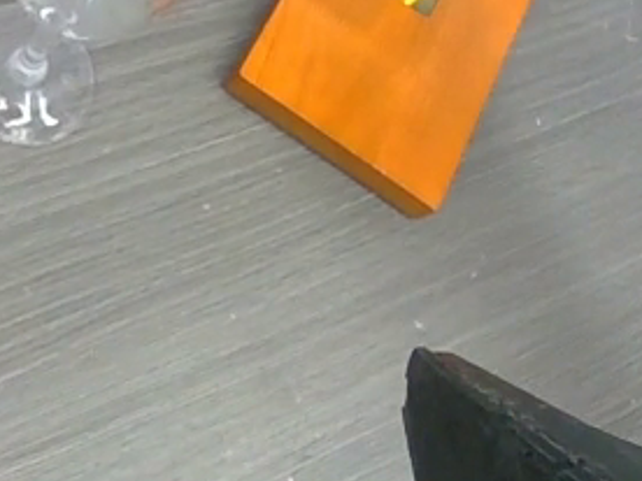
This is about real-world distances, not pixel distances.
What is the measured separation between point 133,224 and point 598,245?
0.868ft

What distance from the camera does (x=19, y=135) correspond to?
43.7 cm

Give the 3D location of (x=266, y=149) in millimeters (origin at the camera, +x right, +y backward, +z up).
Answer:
(-29, -497, 44)

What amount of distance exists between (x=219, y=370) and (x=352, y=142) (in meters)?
0.13

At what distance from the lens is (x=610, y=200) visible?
0.59m

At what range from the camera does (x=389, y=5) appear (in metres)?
0.53

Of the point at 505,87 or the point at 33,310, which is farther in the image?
the point at 505,87

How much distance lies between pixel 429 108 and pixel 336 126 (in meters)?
0.06

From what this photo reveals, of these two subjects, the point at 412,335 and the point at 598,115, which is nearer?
the point at 412,335

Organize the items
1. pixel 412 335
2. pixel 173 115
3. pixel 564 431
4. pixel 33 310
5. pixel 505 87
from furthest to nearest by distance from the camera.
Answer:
pixel 505 87 → pixel 412 335 → pixel 173 115 → pixel 33 310 → pixel 564 431

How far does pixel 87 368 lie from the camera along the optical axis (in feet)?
1.40

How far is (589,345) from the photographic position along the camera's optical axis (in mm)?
561

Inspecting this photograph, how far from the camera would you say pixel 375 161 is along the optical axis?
501 millimetres

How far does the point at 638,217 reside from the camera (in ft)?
1.97

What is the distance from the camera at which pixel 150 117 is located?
18.54 inches

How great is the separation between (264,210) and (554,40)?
0.22 meters

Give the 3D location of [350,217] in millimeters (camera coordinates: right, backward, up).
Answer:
(12, -510, 12)

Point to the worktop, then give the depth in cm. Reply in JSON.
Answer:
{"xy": [117, 261], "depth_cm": 44.5}
